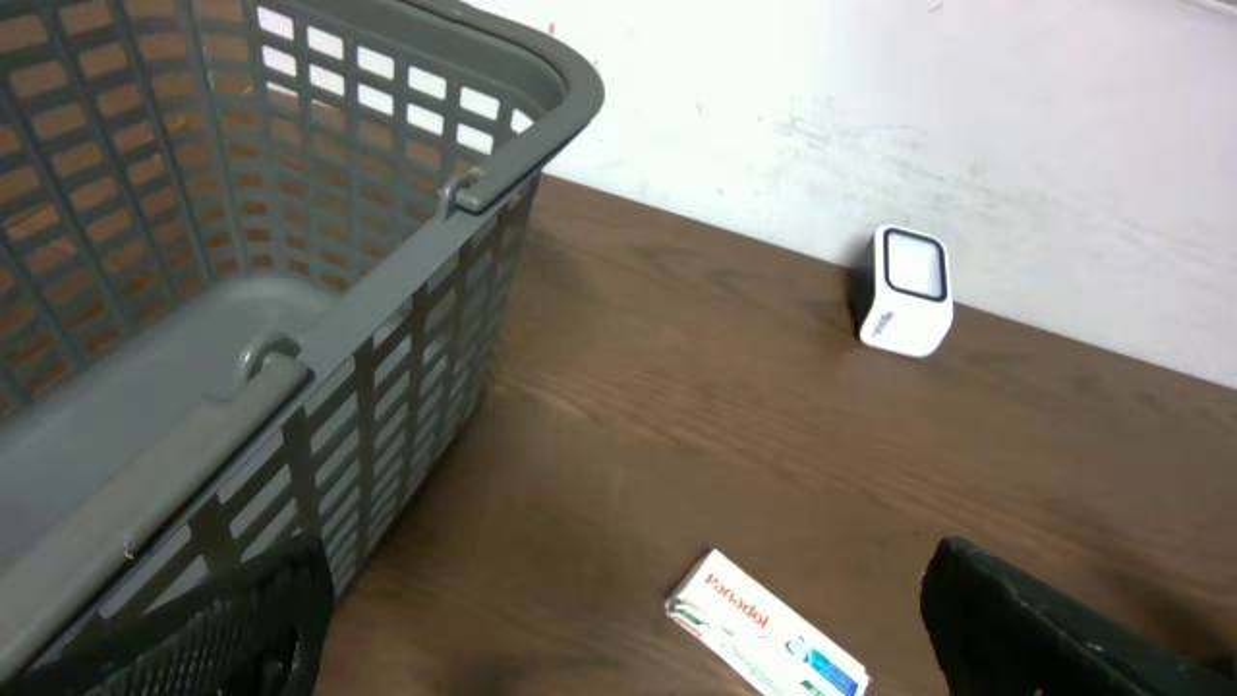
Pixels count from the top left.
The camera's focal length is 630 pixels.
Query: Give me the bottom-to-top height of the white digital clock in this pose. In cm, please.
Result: 8.3 cm
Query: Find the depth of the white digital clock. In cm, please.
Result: 62.9 cm
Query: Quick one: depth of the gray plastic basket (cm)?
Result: 48.7 cm
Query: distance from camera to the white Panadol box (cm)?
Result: 40.7 cm
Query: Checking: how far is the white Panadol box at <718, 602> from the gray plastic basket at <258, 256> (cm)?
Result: 42.8 cm
